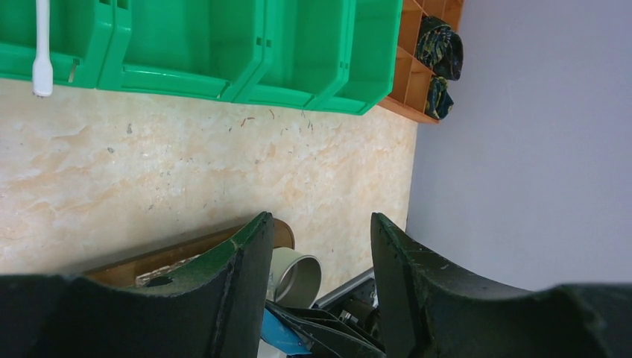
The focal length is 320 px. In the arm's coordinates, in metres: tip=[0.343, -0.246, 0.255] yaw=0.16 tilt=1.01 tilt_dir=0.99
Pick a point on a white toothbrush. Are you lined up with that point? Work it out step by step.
White toothbrush: pixel (42, 52)
Where the gripper would land, going straight down: (137, 165)
Error right in the image ≈ -0.067 m
Error up in the image ≈ 0.088 m
Image right, in the arm's axes = (cos(yaw), sin(yaw)) = (cos(0.16), sin(0.16)) = (0.987, 0.159)
Image up, in the arm's axes = (-sin(yaw), cos(yaw)) = (-0.159, 0.987)
Move = error right * image right + error up * image up = -0.067 * (0.987, 0.159) + 0.088 * (-0.159, 0.987) = (-0.080, 0.076) m
Goal = tip + move = (0.343, -0.246) + (-0.080, 0.076) = (0.263, -0.170) m
Length of the move = sqrt((-0.080)^2 + 0.076^2) = 0.110 m
Lined up (within 0.02 m)? 0.110 >= 0.02, so no
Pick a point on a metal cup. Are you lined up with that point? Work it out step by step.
Metal cup: pixel (298, 278)
Where the gripper would land, going straight down: (137, 165)
Error right in the image ≈ 0.145 m
Error up in the image ≈ -0.149 m
Image right, in the arm's axes = (cos(yaw), sin(yaw)) = (cos(0.16), sin(0.16)) = (0.987, 0.159)
Image up, in the arm's axes = (-sin(yaw), cos(yaw)) = (-0.159, 0.987)
Move = error right * image right + error up * image up = 0.145 * (0.987, 0.159) + (-0.149) * (-0.159, 0.987) = (0.167, -0.124) m
Goal = tip + move = (0.343, -0.246) + (0.167, -0.124) = (0.510, -0.370) m
Length of the move = sqrt(0.167^2 + (-0.124)^2) = 0.208 m
Lined up (within 0.02 m)? 0.208 >= 0.02, so no
